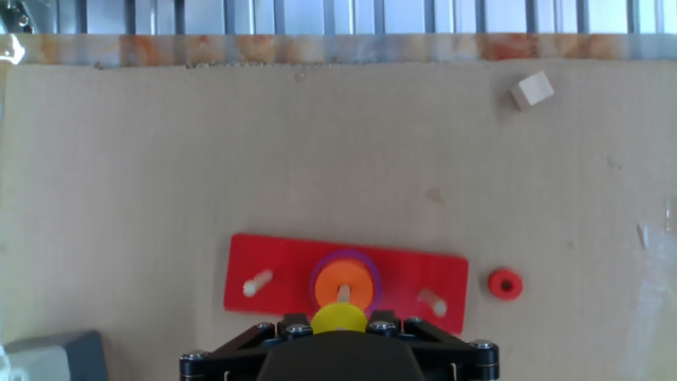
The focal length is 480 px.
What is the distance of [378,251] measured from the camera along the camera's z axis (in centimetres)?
35.5

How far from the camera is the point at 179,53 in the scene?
1.240 ft

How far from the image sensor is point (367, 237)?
14.43 inches

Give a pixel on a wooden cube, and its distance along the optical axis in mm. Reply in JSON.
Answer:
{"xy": [532, 91], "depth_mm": 348}

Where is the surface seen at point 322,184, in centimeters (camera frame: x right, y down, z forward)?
(-1.6, -1.0, 36.8)

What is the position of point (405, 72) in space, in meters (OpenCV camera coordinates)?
(0.049, -0.096, 0.369)

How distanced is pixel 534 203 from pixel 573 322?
9.4cm

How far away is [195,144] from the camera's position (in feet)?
1.22

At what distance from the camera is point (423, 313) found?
1.160 ft

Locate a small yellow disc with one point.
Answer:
(339,318)

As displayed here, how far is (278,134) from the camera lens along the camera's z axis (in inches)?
14.56

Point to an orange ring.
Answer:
[342,278]

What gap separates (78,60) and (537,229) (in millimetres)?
379

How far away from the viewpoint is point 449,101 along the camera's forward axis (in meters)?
0.37

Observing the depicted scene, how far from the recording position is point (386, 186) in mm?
367

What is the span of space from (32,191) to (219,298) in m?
0.17

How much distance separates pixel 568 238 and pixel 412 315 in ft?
0.44
